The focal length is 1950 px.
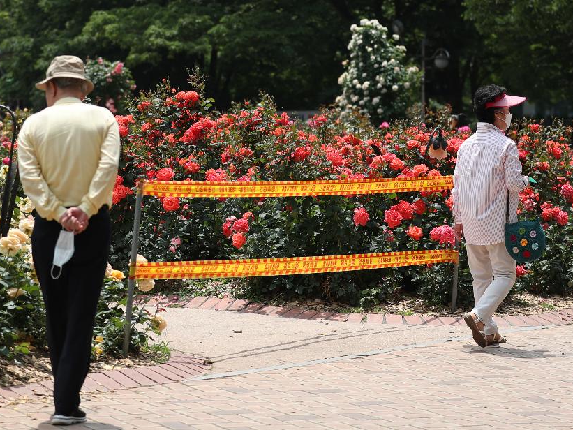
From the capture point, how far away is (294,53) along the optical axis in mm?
61858

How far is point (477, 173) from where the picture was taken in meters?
13.9

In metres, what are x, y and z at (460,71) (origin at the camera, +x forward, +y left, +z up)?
(75.34, -6.73, 5.53)

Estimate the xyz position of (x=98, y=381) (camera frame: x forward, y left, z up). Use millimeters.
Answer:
(11238, 1081, -959)

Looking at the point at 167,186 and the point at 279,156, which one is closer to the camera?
the point at 167,186

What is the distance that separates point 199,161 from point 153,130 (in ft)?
2.16

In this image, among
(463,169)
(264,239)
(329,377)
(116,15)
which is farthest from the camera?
(116,15)

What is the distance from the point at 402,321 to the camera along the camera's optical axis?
15.8m

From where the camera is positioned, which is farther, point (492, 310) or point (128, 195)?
point (128, 195)

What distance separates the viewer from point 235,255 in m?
18.2

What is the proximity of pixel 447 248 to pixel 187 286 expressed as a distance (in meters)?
2.53

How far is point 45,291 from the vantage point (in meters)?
9.55

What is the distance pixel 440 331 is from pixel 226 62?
2118 inches

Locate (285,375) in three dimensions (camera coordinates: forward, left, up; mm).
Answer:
(12053, 4, -993)

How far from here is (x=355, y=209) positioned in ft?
56.2

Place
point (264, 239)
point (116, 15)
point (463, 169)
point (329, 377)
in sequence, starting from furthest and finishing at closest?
point (116, 15)
point (264, 239)
point (463, 169)
point (329, 377)

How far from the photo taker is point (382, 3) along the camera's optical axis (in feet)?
228

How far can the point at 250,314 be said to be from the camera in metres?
16.1

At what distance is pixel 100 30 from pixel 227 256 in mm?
44877

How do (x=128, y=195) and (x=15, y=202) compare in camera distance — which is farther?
(x=128, y=195)

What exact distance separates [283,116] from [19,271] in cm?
883

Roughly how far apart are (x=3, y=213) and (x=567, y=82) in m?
42.8

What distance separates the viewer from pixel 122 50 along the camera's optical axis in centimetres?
6774
